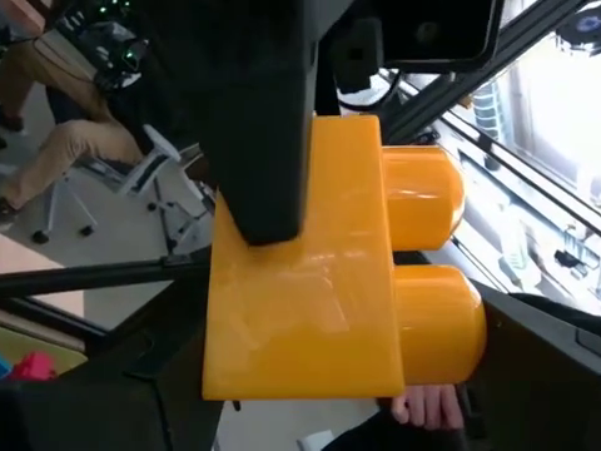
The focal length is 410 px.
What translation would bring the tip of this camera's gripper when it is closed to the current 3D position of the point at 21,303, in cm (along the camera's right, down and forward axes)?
(-35.8, 7.7, 39.8)

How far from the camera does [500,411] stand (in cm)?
8.0

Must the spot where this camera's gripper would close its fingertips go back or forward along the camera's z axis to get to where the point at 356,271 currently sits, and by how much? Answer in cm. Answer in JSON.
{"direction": "back", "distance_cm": 2.2}

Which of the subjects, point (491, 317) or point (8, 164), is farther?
point (8, 164)

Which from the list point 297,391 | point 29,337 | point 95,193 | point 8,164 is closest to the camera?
point 297,391

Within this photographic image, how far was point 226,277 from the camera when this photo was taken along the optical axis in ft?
0.285

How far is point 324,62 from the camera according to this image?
0.152 metres

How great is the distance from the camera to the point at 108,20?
6.335 feet

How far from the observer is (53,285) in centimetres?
45.1

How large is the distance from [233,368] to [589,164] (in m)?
3.272

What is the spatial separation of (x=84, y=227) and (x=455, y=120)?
2750 millimetres

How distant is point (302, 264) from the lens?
8.8 centimetres

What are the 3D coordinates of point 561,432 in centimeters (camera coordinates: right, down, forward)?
(4.2, 3.3, 6.3)

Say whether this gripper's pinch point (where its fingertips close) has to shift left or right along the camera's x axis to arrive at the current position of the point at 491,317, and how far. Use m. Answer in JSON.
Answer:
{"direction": "right", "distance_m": 0.026}

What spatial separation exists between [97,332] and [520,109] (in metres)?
3.425

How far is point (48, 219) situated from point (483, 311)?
7.966 feet

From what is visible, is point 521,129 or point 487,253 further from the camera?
point 487,253

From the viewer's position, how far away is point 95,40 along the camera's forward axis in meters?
1.922

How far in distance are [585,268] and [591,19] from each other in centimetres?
217.4

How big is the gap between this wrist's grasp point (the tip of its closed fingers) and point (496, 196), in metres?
4.725

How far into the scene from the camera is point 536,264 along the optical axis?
4.113m

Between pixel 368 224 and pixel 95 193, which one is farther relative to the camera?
pixel 95 193

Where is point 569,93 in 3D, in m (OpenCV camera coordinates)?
(1.795, -0.884, 2.641)

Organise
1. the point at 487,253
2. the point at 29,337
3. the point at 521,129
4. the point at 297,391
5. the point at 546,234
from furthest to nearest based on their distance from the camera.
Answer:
the point at 487,253
the point at 546,234
the point at 521,129
the point at 29,337
the point at 297,391

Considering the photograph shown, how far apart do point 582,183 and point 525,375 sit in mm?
3332

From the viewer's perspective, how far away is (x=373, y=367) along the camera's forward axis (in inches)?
3.17

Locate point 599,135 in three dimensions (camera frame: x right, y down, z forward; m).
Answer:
(1.909, -0.573, 2.516)
